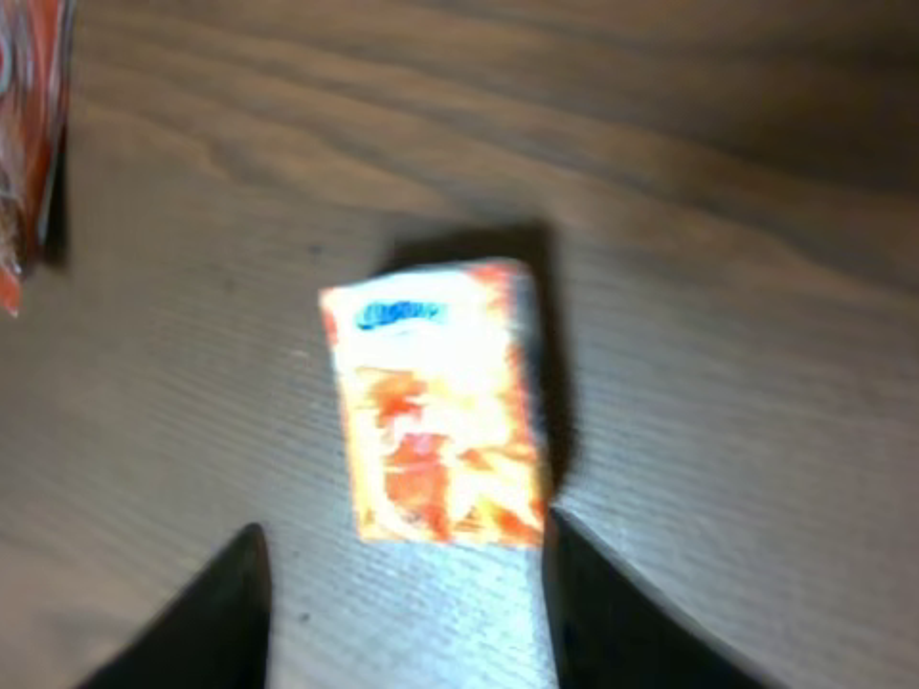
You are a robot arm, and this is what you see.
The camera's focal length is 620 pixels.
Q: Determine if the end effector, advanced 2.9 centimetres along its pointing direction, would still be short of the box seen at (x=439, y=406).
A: yes
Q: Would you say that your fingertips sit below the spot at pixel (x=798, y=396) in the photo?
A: yes
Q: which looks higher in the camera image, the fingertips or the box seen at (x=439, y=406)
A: the box seen at (x=439, y=406)
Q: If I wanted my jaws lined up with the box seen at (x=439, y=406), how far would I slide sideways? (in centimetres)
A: right by 1.3 centimetres
